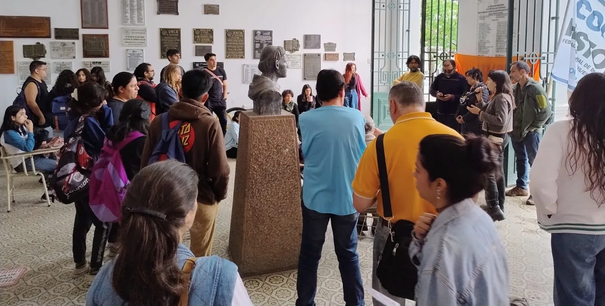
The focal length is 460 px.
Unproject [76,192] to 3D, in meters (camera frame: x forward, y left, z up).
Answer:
(2.89, 1.42, -0.25)

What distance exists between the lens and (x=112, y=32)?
7082 mm

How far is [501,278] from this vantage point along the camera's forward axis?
1.21 m

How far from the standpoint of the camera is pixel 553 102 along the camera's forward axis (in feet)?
16.5

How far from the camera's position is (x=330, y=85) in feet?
7.54

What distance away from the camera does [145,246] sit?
1.00m

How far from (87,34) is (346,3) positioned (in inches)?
175

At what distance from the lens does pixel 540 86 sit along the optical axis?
14.6 feet

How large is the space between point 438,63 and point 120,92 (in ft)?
24.2

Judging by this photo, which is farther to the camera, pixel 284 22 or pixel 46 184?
pixel 284 22

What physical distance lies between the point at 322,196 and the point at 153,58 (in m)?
5.87

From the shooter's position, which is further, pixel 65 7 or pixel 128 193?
pixel 65 7

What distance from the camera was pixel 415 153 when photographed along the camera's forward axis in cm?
179

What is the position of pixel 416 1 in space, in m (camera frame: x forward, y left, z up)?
(8.61, -2.14, 2.83)

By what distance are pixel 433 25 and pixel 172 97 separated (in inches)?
430

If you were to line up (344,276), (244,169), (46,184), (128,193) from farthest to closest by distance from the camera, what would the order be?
(46,184)
(244,169)
(344,276)
(128,193)

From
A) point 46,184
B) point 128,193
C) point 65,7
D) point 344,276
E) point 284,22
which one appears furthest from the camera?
point 284,22

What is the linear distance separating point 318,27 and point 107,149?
20.2ft

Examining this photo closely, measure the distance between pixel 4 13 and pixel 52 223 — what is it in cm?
398

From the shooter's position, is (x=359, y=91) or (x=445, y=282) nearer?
(x=445, y=282)

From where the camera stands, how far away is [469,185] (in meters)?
1.28

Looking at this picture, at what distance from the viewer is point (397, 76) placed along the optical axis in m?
8.52

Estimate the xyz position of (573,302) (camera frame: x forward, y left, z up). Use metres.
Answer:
(1.93, -1.13, -0.63)
